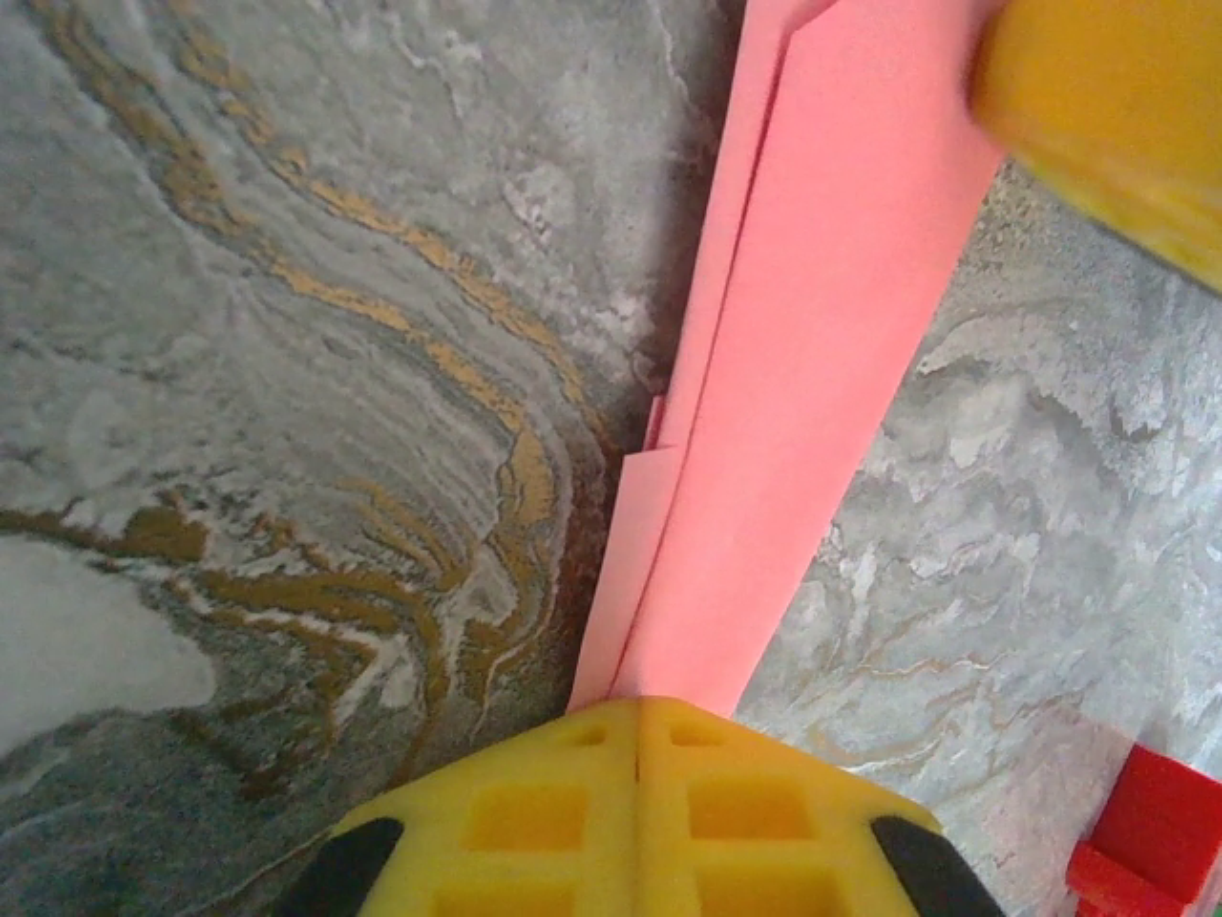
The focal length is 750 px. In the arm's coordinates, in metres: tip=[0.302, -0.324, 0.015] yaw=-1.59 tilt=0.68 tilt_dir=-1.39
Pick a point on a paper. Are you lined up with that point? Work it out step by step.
Paper: pixel (854, 163)
Where the gripper would land, going straight down: (623, 735)
Gap right in the picture ~ 0.032 m
Gap up in the picture ~ 0.068 m
Picture right, in the arm's axes = (cos(yaw), sin(yaw)) = (cos(-1.59), sin(-1.59)) = (-0.019, -1.000)
Picture up, in the arm's axes = (-sin(yaw), cos(yaw)) = (1.000, -0.019)
Move = gap right * picture right + gap up * picture up = 0.032 * (-0.019, -1.000) + 0.068 * (1.000, -0.019) = (0.067, -0.033) m
Goal = tip + move = (0.302, -0.324) + (0.067, -0.033) = (0.369, -0.357) m
Distance to move = sqrt(0.067**2 + (-0.033)**2) = 0.075 m
Lined up (within 0.02 m)? 0.075 >= 0.02, so no
